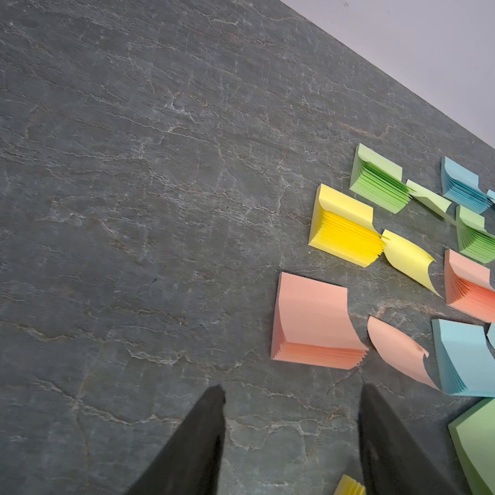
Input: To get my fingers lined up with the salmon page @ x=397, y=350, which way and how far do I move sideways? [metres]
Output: Around 0.121m to the right.
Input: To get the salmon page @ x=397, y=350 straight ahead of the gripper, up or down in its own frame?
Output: Shift down.
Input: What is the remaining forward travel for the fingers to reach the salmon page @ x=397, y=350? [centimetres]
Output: About 15.7cm, forward only.
